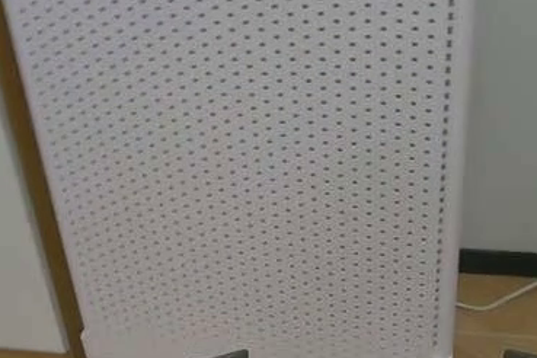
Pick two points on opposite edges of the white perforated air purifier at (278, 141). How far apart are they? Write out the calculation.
True span ≈ 52.6 cm
Opposite edges: (40, 141), (462, 141)
Span in pixels = 462 - 40 = 422 px
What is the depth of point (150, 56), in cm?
65.4
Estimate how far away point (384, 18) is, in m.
0.599
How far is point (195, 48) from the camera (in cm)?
64.2
